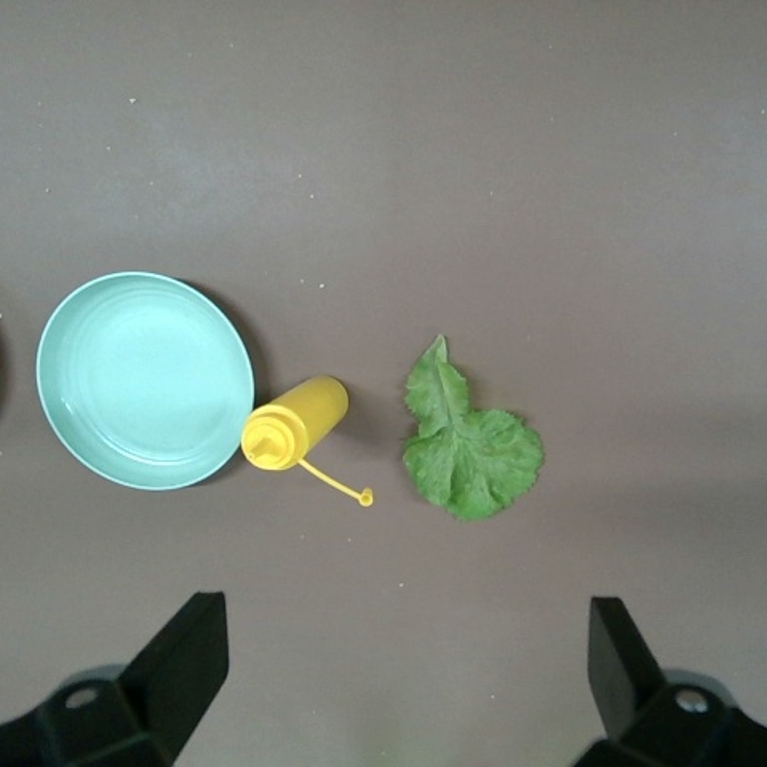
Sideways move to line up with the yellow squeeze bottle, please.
4.0 inches to the left.
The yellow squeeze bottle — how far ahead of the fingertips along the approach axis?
10.2 inches.
